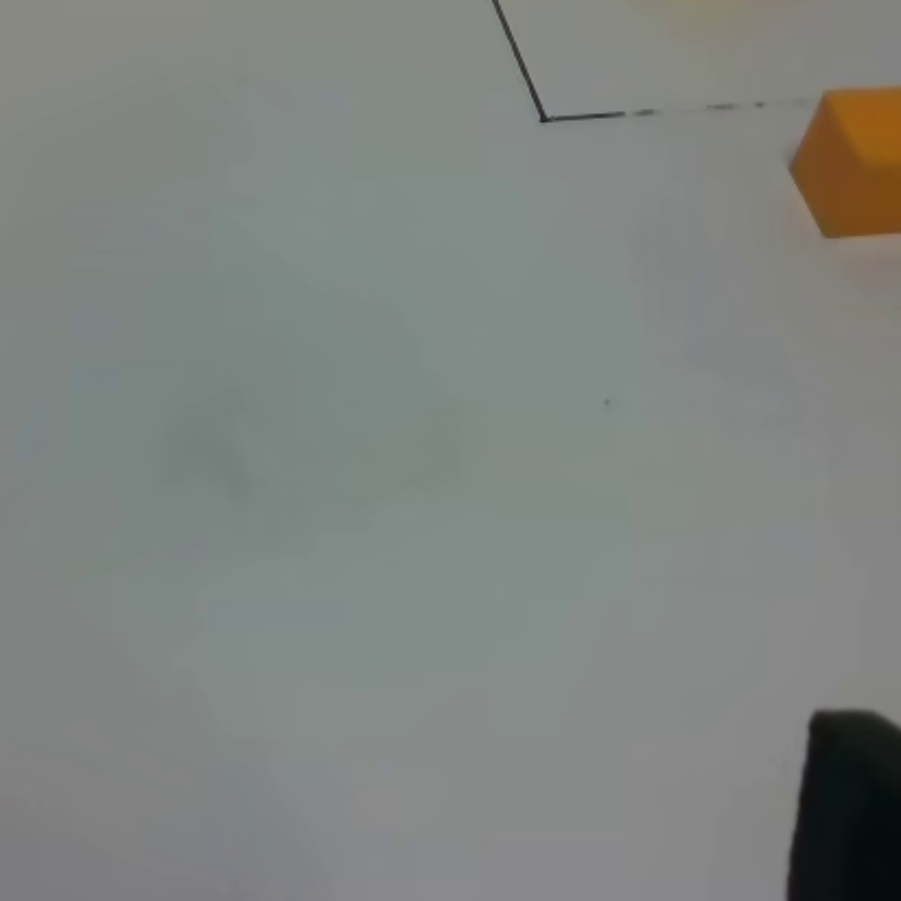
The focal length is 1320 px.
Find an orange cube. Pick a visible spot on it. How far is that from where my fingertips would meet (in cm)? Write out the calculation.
Where the fingertips would meet: pixel (398, 755), depth ≈ 12.4 cm
Orange cube: pixel (878, 160), depth ≈ 48.3 cm
Ahead = object depth - fingertip depth = 48.3 - 12.4 = 35.9 cm
Right of the fingertips ≈ 18.3 cm
Down from the fingertips ≈ -12.8 cm
Distance = sqrt(ahead^2 + right^2 + down^2) = sqrt(35.9^2 + 18.3^2 + (-12.8)^2) = 42.3 cm
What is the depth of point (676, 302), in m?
0.484
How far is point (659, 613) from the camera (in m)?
0.403
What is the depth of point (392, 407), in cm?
44.3
